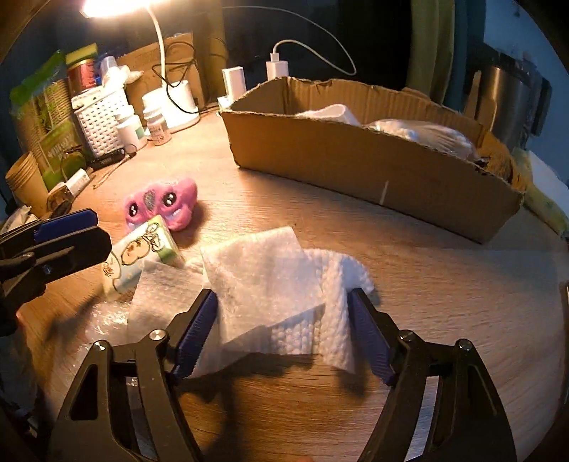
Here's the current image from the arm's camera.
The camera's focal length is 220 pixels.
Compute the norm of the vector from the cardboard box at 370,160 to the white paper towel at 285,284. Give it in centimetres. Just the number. 9.9
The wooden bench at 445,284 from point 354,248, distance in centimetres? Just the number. 7.4
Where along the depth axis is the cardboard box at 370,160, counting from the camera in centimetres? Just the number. 13.5
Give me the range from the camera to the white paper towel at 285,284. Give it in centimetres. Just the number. 11.6
